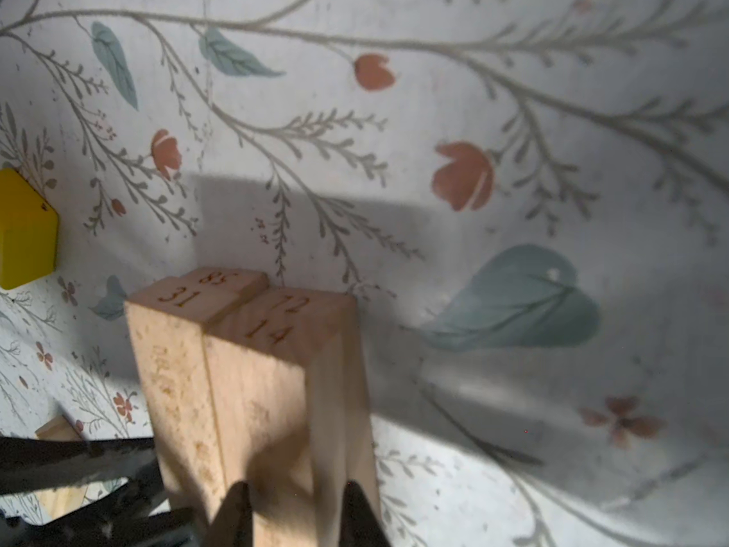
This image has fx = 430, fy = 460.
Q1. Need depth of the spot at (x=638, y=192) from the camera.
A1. About 73 mm.

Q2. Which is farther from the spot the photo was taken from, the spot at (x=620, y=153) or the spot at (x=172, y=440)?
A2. The spot at (x=172, y=440).

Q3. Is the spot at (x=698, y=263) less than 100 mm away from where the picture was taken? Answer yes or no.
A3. Yes.

